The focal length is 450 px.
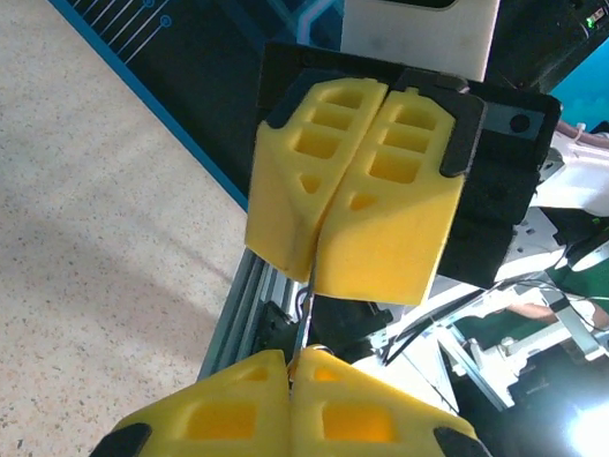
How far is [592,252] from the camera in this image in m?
0.43

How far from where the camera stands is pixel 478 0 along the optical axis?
5.18 inches

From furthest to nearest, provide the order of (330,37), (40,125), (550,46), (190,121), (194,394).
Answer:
(190,121)
(330,37)
(40,125)
(550,46)
(194,394)

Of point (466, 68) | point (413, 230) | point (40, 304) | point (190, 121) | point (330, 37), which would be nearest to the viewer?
point (413, 230)

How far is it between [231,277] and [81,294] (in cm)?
22.3

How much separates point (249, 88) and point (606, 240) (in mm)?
515

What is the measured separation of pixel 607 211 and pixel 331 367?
0.42m

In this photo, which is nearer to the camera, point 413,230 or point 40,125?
point 413,230

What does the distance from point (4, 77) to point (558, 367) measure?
2146 mm

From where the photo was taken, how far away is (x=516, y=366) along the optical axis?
1.27 metres

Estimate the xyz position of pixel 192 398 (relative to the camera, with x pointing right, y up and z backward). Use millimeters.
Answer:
(-18, -27, -71)

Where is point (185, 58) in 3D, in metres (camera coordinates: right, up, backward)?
(-0.189, 0.268, -0.689)

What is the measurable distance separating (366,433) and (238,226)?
1.981ft

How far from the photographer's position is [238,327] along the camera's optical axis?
1.690 ft

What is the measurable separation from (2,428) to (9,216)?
6.50 inches

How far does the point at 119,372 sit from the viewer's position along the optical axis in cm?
35.0

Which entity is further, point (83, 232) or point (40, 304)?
point (83, 232)

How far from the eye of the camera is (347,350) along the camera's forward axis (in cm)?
43.1

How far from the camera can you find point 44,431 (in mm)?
279

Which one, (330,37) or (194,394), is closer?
(194,394)

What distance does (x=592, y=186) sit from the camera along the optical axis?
1.194 ft

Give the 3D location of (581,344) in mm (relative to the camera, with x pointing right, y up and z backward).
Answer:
(490, -205, -818)

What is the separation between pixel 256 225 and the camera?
0.11m
